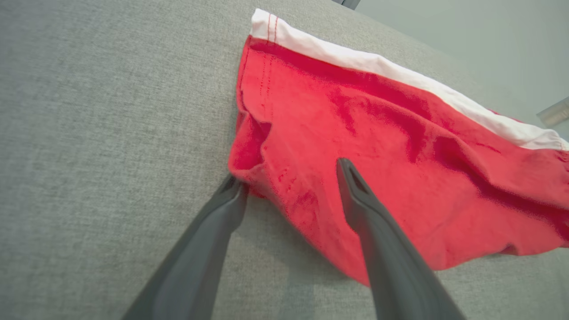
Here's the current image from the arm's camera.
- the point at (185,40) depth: 153 millimeters
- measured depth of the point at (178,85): 134 millimeters
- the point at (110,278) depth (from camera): 85 millimeters
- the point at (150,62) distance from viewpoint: 134 millimeters
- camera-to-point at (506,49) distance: 669 millimeters
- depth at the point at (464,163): 168 millimeters
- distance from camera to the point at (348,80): 169 millimeters
